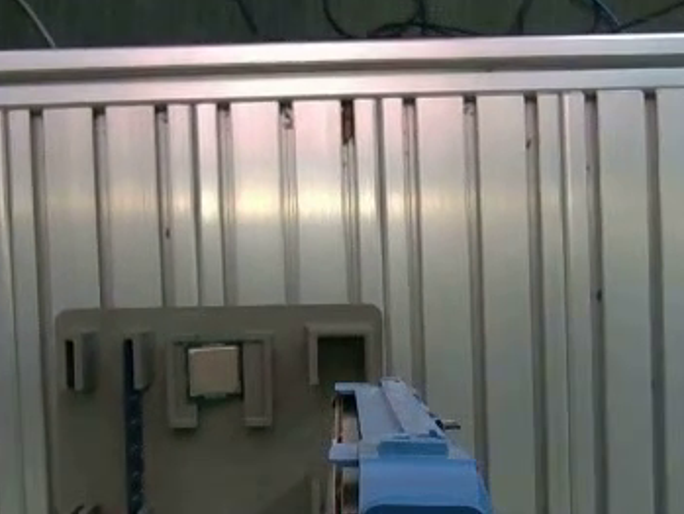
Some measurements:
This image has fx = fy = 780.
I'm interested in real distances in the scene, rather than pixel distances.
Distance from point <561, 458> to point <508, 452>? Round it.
4 cm

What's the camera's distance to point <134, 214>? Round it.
51 cm

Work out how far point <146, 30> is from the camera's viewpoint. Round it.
135 cm

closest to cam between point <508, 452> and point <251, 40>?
Point <508, 452>

